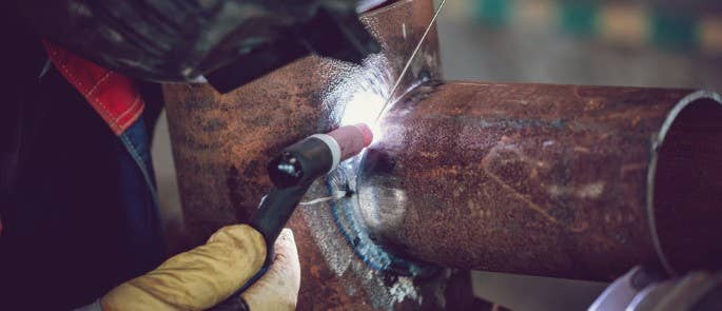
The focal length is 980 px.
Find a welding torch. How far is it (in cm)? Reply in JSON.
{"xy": [304, 174], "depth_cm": 70.8}
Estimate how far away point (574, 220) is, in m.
0.70
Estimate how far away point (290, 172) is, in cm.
70.5
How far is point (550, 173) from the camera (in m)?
0.70
